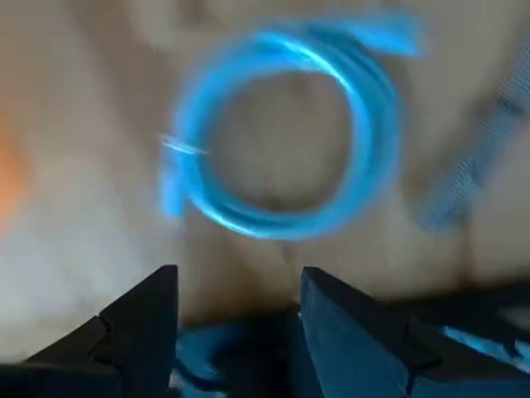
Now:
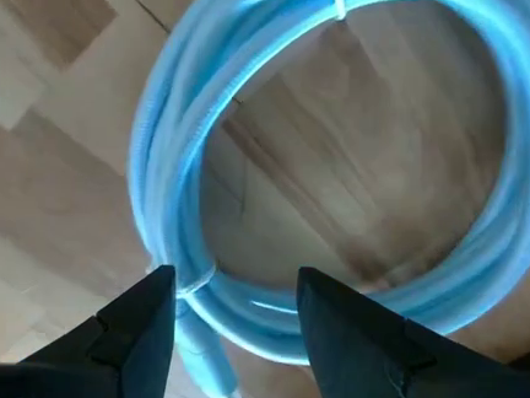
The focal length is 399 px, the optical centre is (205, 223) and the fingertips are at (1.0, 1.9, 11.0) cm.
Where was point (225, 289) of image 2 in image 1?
[208, 169]
